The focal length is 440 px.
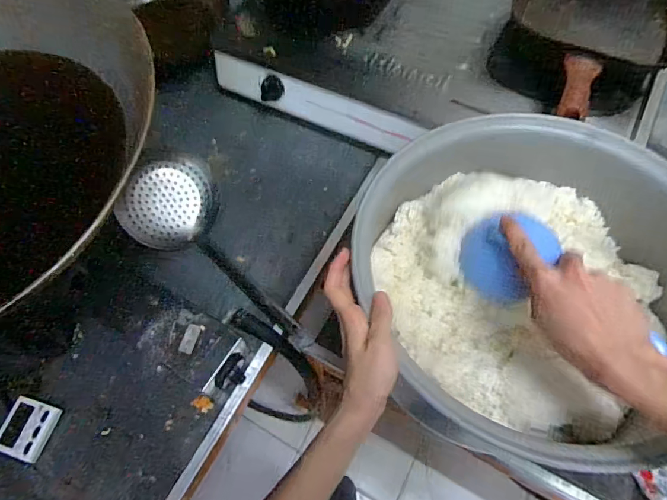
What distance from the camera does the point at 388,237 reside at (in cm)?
53.1

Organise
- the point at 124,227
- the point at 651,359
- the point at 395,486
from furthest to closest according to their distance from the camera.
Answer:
1. the point at 395,486
2. the point at 124,227
3. the point at 651,359

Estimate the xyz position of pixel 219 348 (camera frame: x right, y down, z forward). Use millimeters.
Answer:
(-161, 137, 600)

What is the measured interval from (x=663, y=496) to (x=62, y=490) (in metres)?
0.73

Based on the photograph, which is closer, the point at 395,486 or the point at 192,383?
the point at 192,383

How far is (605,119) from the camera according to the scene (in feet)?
2.27

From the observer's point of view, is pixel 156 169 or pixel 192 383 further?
pixel 156 169

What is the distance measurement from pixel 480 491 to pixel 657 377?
1114 mm

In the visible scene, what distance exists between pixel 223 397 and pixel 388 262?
0.29m

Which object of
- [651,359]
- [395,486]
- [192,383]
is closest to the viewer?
[651,359]

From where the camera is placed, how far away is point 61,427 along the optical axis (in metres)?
0.58

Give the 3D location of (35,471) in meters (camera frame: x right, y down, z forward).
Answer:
(-0.403, 0.299, 0.558)

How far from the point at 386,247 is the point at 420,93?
0.34 metres

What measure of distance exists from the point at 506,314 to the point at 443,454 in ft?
3.06

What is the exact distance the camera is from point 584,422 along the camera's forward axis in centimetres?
40.3

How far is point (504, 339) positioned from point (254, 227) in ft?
1.39

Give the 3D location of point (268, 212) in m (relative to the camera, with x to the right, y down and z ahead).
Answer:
(-0.112, -0.063, 0.735)

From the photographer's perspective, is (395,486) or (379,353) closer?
(379,353)

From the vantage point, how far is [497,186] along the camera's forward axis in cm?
48.6

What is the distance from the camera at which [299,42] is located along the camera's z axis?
75.4cm

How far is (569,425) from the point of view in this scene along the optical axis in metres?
0.41

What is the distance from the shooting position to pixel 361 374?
35.6 centimetres

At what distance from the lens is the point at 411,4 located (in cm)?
81.7
